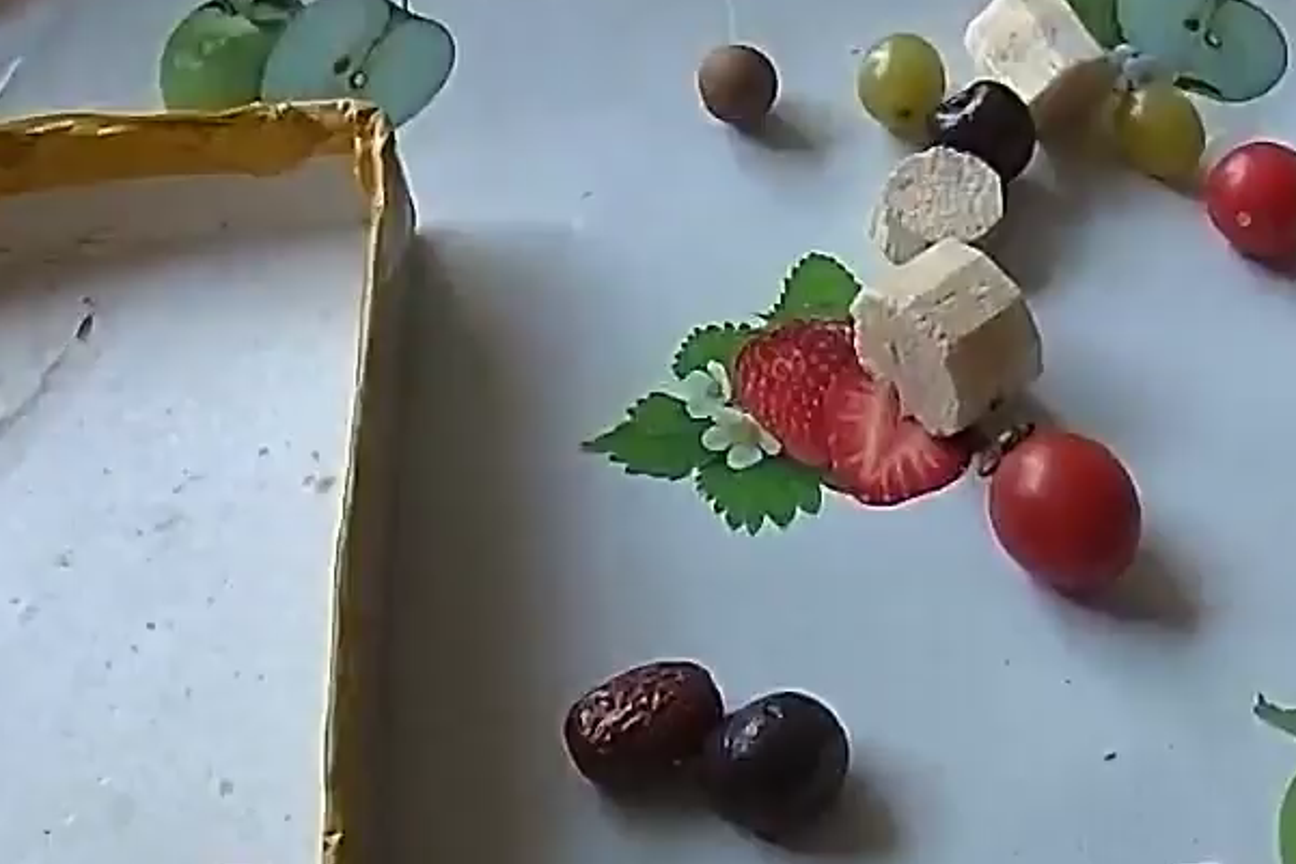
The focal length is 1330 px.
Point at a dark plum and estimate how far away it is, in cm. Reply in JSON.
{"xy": [781, 763], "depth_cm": 23.3}
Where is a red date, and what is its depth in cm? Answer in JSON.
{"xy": [641, 725], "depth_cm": 23.9}
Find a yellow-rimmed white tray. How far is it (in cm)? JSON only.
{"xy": [356, 505], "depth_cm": 23.7}
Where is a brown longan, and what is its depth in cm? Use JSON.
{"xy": [738, 85], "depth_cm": 33.9}
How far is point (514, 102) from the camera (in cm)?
35.1
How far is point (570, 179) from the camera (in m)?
0.338
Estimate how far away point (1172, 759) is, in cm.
24.6
